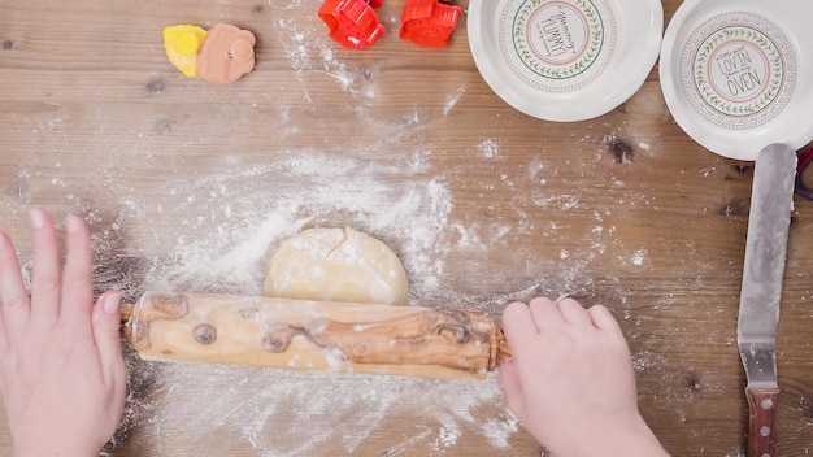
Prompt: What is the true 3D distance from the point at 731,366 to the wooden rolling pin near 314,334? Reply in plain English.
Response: The distance is about 33.6 centimetres.

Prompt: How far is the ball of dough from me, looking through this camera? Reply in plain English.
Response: About 89.8 centimetres from the camera.

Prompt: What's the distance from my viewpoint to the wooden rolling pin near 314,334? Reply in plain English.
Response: Its depth is about 84.9 centimetres.

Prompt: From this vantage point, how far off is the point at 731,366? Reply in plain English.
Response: About 94.7 centimetres.

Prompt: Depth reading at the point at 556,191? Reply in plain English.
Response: Maybe 94.2 centimetres.

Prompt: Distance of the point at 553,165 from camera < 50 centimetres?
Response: No.

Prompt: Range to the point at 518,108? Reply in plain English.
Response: I'd estimate 91.9 centimetres.

